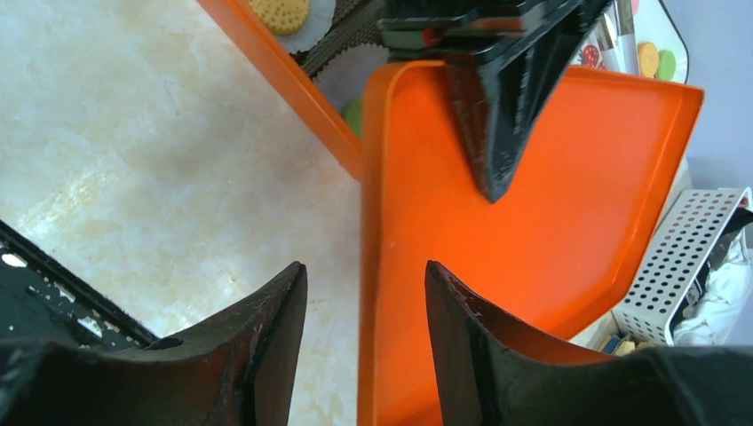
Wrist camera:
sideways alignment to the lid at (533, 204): right: 4 inches
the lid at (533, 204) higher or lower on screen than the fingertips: higher
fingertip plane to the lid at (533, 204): 3 inches
